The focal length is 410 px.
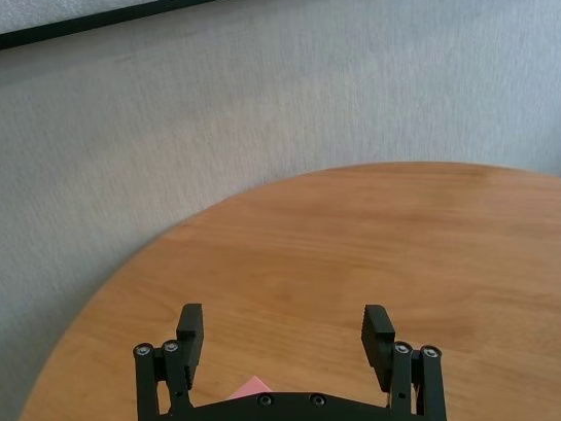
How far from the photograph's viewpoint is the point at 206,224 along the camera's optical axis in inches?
19.66

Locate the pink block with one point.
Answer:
(250, 387)

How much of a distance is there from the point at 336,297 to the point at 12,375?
383 millimetres

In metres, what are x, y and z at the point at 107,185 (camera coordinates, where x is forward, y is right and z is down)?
(0.442, -0.194, -0.028)

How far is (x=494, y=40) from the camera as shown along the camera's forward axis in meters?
0.838

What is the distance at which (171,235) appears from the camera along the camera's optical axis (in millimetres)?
490

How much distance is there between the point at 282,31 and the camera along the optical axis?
52.0 centimetres

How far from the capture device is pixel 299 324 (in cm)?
33.7

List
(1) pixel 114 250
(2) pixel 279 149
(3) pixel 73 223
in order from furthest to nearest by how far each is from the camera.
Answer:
1. (2) pixel 279 149
2. (1) pixel 114 250
3. (3) pixel 73 223

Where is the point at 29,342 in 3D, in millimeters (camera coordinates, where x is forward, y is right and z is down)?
(442, -288, 151)

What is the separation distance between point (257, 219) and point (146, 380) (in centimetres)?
36.6

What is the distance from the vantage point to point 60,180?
40.9cm

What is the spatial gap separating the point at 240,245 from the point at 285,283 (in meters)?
0.088

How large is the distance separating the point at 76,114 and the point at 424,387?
0.400 m

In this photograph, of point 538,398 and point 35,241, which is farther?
point 35,241

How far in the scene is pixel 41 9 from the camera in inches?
13.08

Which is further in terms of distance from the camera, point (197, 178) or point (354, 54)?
point (354, 54)

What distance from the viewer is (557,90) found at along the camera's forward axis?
1.105 meters
